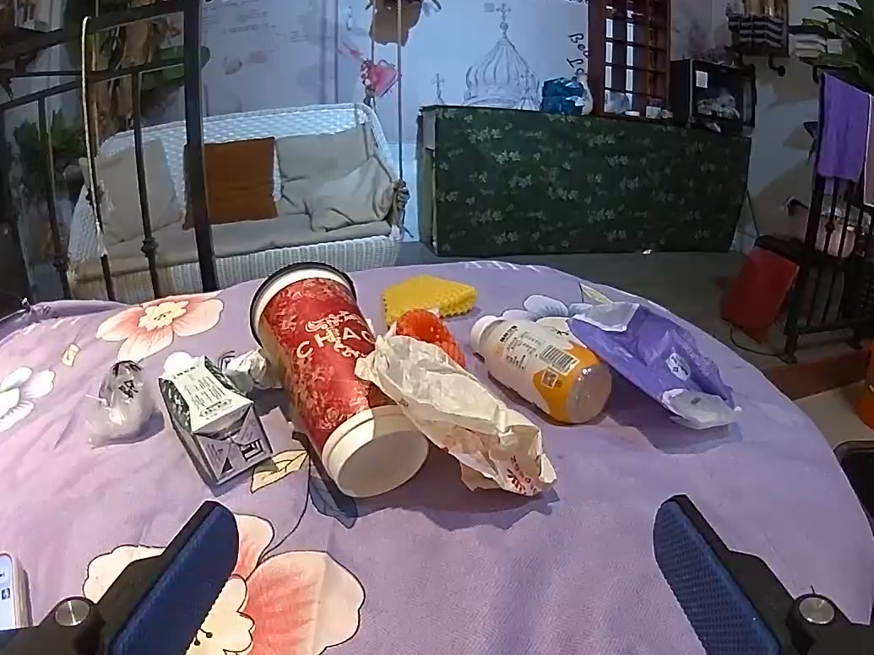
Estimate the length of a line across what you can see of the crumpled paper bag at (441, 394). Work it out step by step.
Physical size ≈ 13.5 cm
Edge pixels: (382, 336), (540, 493)
Size in pixels = √((540 - 382)² + (493 - 336)²) = 223 px
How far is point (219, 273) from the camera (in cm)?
142.9
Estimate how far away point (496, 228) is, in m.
2.495
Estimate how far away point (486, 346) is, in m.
0.460
